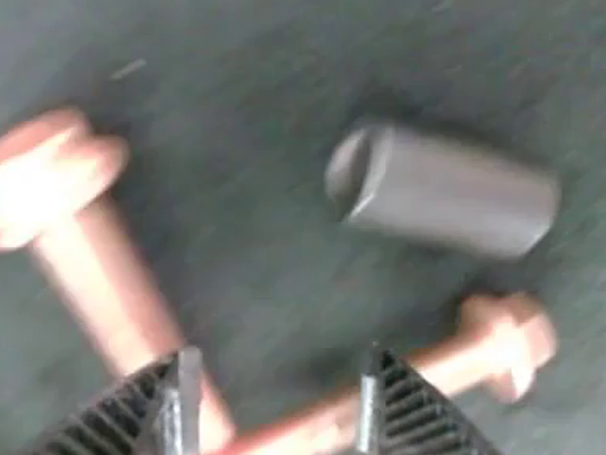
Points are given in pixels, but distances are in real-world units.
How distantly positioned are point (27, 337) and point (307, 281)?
6.4cm

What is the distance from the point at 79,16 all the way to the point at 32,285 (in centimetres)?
5.8

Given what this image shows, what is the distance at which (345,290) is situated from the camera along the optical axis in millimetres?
164

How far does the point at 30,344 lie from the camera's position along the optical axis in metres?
0.156

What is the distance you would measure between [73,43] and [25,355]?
0.230 ft

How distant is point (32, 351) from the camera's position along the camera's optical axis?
0.516ft

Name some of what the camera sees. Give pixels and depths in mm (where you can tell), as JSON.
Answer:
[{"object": "loose sleeve", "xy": [441, 191]}, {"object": "crosswise bolt", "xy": [496, 342], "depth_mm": 153}]

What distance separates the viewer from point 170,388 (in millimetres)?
113

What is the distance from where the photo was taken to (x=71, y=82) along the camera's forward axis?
0.458 feet

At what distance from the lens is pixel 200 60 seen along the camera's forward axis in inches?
5.60

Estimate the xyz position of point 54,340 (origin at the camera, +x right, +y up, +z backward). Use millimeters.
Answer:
(-56, -26, -157)

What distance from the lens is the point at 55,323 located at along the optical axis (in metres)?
0.156

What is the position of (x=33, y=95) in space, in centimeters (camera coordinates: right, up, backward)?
(-5.4, 2.6, -13.9)

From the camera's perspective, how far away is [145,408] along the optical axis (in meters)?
0.107
